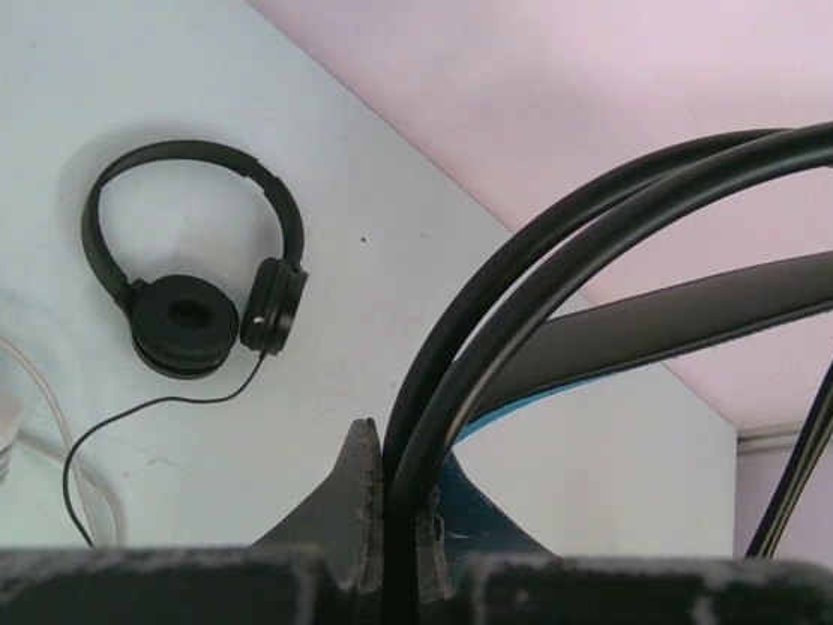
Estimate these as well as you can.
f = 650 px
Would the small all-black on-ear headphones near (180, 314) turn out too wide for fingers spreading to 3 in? Yes
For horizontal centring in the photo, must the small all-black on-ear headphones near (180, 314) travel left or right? right
